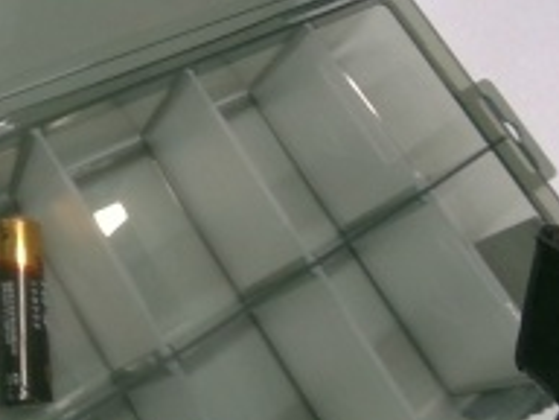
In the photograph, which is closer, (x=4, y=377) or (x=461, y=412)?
(x=4, y=377)

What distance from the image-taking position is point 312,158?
22.5 centimetres

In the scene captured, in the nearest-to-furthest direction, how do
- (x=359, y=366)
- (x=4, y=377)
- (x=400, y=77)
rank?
(x=4, y=377)
(x=359, y=366)
(x=400, y=77)

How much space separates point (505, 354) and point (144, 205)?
0.380ft

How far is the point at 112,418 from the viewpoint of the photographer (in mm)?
167

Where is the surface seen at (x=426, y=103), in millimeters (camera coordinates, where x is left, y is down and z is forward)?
(-51, -38, 242)

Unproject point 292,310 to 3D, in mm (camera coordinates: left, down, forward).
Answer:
(-3, 28, 184)

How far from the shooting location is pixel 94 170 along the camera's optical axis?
0.190 metres

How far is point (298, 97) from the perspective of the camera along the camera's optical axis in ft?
0.711

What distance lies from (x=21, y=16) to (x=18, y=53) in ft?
0.050

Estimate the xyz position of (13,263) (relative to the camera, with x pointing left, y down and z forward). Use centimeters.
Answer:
(6.9, 1.4, 15.5)

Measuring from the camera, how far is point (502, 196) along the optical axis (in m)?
0.239

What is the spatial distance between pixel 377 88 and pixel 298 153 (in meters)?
0.049

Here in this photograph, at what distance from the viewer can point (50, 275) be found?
0.561 ft

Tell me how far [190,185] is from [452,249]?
0.079 meters

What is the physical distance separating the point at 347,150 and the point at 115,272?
97 mm

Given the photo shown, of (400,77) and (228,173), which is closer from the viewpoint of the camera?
(228,173)

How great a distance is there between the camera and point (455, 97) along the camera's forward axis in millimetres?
233

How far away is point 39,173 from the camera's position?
15.1cm

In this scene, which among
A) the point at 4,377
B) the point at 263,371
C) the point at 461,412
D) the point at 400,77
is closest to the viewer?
the point at 4,377

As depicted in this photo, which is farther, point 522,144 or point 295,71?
point 522,144

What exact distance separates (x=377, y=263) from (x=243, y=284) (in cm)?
5.2

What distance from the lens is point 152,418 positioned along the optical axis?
16.3cm
